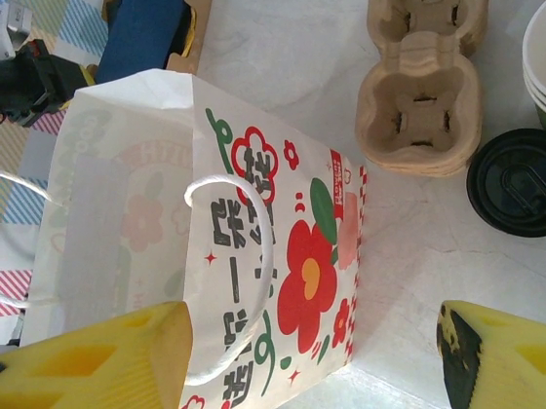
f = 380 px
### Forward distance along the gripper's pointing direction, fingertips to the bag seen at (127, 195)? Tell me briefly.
19.5 cm along the approach axis.

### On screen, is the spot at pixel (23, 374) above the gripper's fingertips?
No.

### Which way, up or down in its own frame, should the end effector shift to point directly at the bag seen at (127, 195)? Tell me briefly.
You'd move down.

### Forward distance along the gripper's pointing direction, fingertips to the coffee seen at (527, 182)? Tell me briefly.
22.6 cm along the approach axis.

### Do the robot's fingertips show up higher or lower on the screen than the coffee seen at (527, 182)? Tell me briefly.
In the picture, the robot's fingertips appear lower than the coffee seen at (527, 182).

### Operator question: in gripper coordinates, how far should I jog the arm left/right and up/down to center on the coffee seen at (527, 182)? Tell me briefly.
The gripper should go 18.8 cm right and 7.7 cm down.

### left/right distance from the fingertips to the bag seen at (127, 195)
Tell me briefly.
Estimate: 14.5 cm left.

